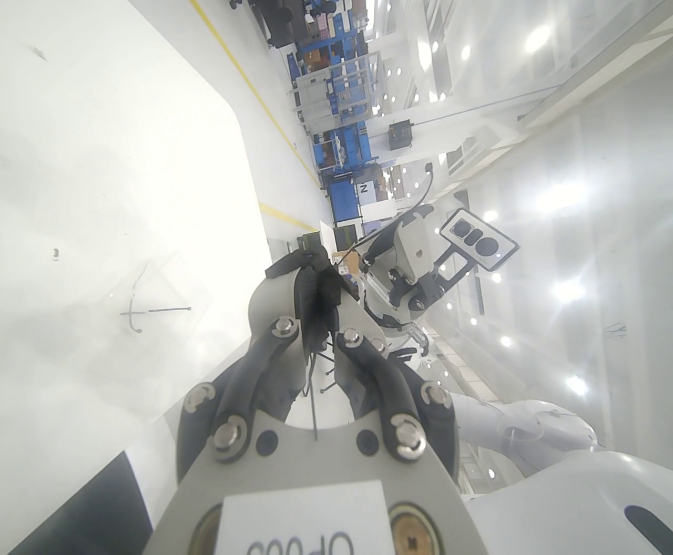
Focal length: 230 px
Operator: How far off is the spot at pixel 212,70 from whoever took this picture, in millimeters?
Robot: 1885 millimeters
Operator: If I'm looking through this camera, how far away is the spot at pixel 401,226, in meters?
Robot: 0.151 meters
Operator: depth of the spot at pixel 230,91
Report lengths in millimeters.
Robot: 2129 millimeters
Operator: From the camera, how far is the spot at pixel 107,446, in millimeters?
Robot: 237 millimeters
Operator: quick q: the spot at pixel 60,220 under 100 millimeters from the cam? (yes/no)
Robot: No
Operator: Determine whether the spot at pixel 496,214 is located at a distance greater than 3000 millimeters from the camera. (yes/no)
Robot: Yes
